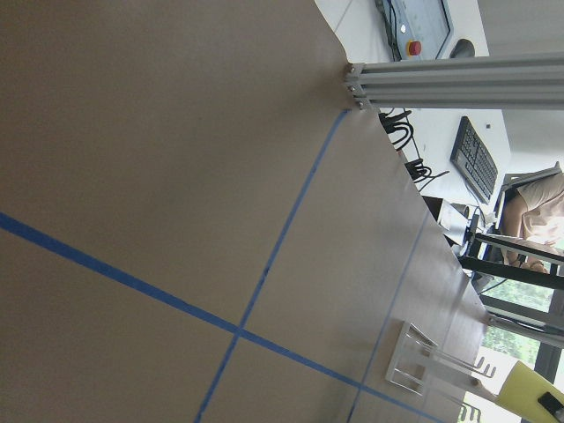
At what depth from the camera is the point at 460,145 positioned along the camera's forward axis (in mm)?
1227

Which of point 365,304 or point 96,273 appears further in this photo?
point 365,304

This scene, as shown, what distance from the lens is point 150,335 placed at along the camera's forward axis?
422mm

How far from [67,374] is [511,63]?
0.551 m

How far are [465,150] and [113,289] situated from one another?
3.858 feet

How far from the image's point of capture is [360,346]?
2.531 ft

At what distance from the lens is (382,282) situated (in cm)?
79.8

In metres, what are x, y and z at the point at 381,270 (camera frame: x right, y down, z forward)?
(0.189, 0.109, 0.784)

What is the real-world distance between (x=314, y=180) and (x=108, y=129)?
0.986ft

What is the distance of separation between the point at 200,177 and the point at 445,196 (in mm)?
1006

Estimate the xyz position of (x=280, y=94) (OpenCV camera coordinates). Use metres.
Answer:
(-0.002, -0.146, 0.504)

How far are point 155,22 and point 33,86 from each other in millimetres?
123

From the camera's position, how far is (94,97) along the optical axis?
0.342m

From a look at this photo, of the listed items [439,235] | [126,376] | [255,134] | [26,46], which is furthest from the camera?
[439,235]

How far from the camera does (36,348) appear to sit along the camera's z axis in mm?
340

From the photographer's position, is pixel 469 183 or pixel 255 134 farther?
pixel 469 183

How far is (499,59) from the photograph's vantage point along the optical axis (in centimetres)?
46.3

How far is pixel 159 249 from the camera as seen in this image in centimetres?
41.2

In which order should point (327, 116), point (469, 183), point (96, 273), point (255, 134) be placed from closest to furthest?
point (96, 273), point (255, 134), point (327, 116), point (469, 183)

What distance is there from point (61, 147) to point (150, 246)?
0.405ft

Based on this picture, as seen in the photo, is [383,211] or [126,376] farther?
[383,211]

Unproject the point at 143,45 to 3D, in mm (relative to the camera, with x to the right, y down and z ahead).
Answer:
(-124, -150, 365)

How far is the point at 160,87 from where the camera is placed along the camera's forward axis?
1.261 feet
